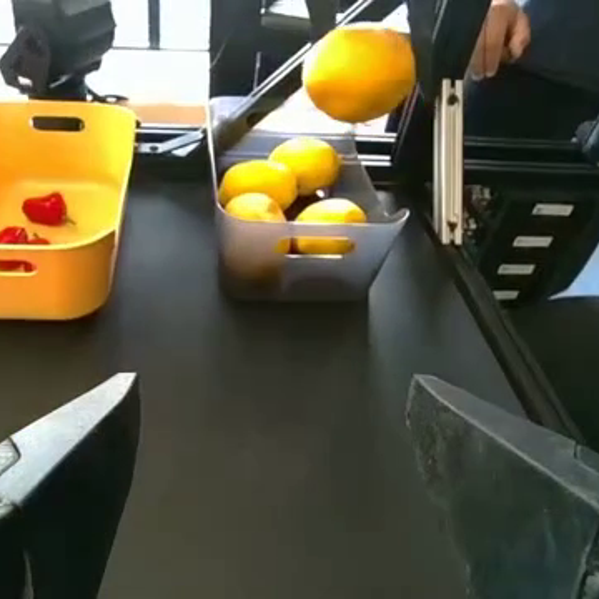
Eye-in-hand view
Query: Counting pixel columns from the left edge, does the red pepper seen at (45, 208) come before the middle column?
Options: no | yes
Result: yes
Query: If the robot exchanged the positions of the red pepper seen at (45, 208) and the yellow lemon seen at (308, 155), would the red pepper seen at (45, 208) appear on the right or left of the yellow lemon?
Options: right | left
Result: right
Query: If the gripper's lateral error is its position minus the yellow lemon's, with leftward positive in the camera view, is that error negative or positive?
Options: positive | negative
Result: positive
